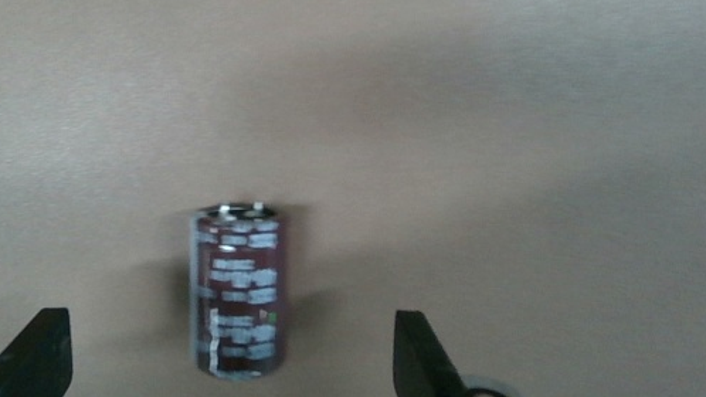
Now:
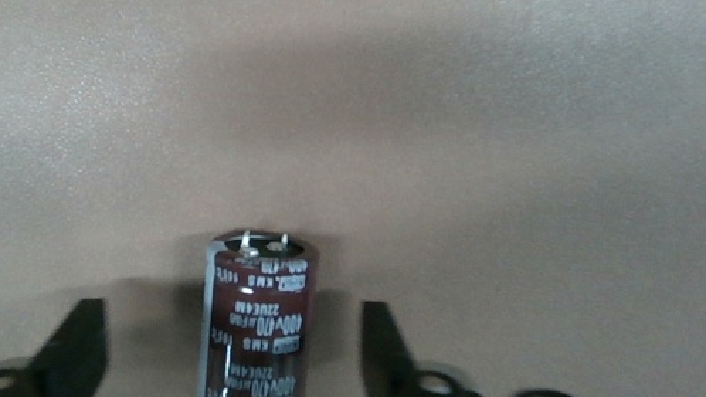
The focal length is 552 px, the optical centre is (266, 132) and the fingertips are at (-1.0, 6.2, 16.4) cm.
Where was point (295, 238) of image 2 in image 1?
[271, 207]
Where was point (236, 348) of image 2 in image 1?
[217, 301]
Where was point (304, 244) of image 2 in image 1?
[279, 211]
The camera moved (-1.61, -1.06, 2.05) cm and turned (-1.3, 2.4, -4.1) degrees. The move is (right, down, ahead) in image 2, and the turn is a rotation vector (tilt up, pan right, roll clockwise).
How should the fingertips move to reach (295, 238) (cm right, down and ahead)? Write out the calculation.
In image 1: (271, 207)
Lens distortion: small
Corrected for the turn = (271, 207) rotated by (1.3, -2.4, 4.1) degrees = (243, 194)
Disparity in x = 243 - 295 = -52 px
Pixels from centre = 243 - 266 = -23 px
Depth = (focal length * move right - pixels from centre * move ahead) / disparity = (552 * (-1.61) - (-23) * 2.05) / (-52) = (-888.72 - (-47.15)) / (-52) = -841.57 / (-52) = 16.2 cm
Right of the camera = (x - centre x) * depth / focal length = (295 - 266) * 16.2 / 552 = 0.9 cm
Down from the camera = (y - centre y) * depth / focal length = (238 - 132) * 16.2 / 552 = 3.1 cm
From the fingertips = (right, down, depth) - fingertips = (0.9, 3.1, 16.2) - (-1.0, 6.2, 16.4) = (1.9, -3.1, -0.2) cm
Between the fingers? no
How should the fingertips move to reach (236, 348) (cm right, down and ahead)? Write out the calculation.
In image 1: (217, 301)
Lens distortion: small
Corrected for the turn = (217, 301) rotated by (1.3, -2.4, 4.1) degrees = (182, 283)
Disparity in y = 283 - 348 = -65 px
Pixels from centre = 283 - 132 = 151 px
Depth = (focal length * move down - pixels from centre * move ahead) / disparity = (552 * (-1.06) - 151 * 2.05) / (-65) = (-585.12 - 309.55) / (-65) = -894.67 / (-65) = 13.8 cm
Right of the camera = (x - centre x) * depth / focal length = (236 - 266) * 13.8 / 552 = -0.8 cm
Down from the camera = (y - centre y) * depth / focal length = (348 - 132) * 13.8 / 552 = 5.4 cm
From the fingertips = (right, down, depth) - fingertips = (-0.8, 5.4, 13.8) - (-1.0, 6.2, 16.4) = (0.2, -0.8, -2.6) cm
Between the fingers? maybe
